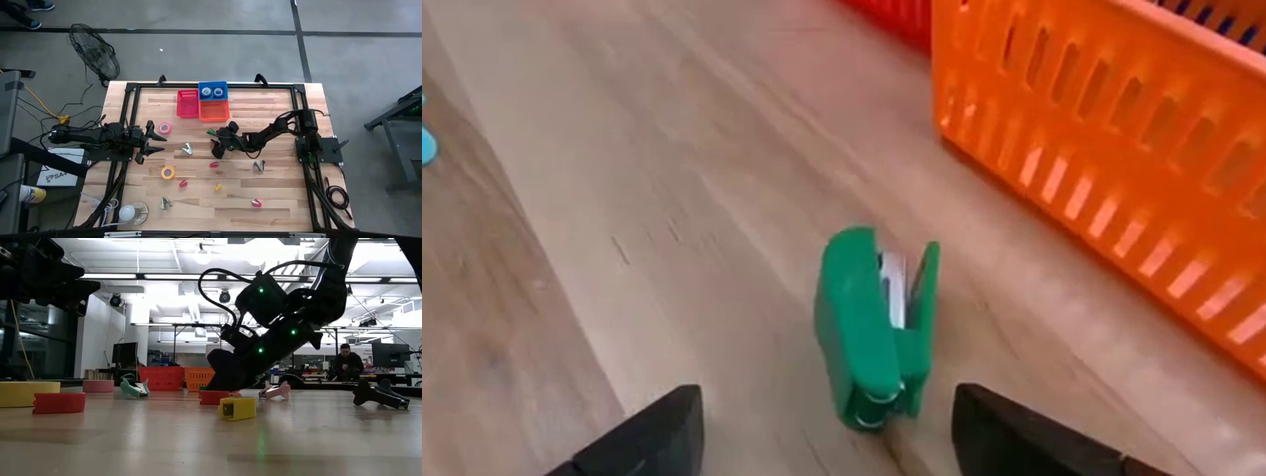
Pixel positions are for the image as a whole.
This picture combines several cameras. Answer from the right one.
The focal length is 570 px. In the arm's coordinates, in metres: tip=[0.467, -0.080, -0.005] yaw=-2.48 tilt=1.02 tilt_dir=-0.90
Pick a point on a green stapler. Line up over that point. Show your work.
Green stapler: pixel (876, 327)
Going straight down, the gripper lands at: (836, 406)
Error right in the picture ≈ 0.007 m
Error up in the picture ≈ 0.011 m
Picture right, in the arm's axes = (cos(yaw), sin(yaw)) = (cos(-2.48), sin(-2.48)) = (-0.789, -0.614)
Picture up, in the arm's axes = (-sin(yaw), cos(yaw)) = (0.614, -0.789)
Move = error right × picture right + error up × picture up = 0.007 × (-0.789, -0.614) + 0.011 × (0.614, -0.789) = (0.001, -0.013) m
Target = tip + move = (0.467, -0.080) + (0.001, -0.013) = (0.468, -0.093) m
Length of the move = √(0.001² + (-0.013)²) = 0.013 m
Lined up already (within 0.02 m)? 0.013 < 0.02, so yes
